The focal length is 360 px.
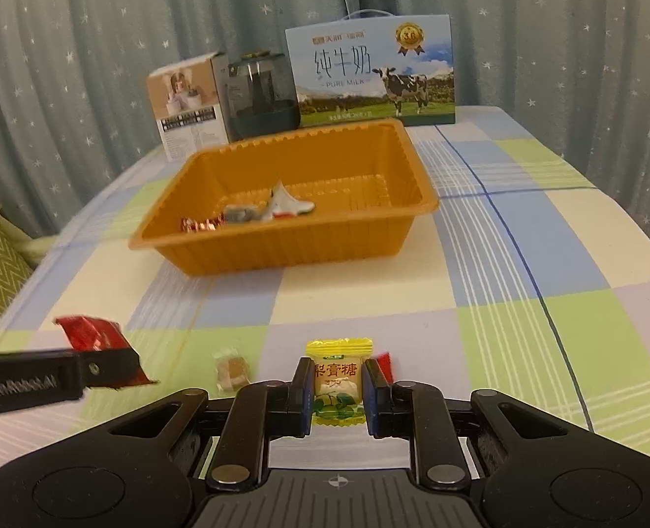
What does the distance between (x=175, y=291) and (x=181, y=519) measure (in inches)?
12.90

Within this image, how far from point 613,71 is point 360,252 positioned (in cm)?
97.6

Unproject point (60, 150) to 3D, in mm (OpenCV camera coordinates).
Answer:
(-869, -380, 934)

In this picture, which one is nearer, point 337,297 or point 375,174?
point 337,297

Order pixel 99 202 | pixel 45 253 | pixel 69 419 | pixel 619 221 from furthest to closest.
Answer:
1. pixel 45 253
2. pixel 99 202
3. pixel 619 221
4. pixel 69 419

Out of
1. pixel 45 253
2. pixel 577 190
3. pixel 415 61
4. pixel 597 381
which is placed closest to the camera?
pixel 597 381

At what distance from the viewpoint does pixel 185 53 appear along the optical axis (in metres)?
0.74

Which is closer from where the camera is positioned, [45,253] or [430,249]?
[430,249]

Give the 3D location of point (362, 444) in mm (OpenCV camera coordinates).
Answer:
(21, 106, 197)

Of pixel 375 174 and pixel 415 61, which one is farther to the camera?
pixel 415 61

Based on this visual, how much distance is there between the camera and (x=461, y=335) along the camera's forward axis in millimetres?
248

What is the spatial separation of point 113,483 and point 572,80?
100.2 centimetres

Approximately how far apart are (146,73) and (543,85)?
3.222 feet

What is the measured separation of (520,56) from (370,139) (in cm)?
57.5

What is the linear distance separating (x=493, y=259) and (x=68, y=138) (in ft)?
3.86

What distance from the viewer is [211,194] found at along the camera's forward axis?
462 millimetres

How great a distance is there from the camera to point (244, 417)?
0.08m

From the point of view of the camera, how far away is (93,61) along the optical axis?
737 millimetres

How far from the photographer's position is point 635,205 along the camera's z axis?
0.84m

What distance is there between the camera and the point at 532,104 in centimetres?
73.5

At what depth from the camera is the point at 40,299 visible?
378mm

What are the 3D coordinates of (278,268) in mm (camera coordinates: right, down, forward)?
(-44, 4, 345)

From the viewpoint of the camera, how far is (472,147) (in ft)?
1.66
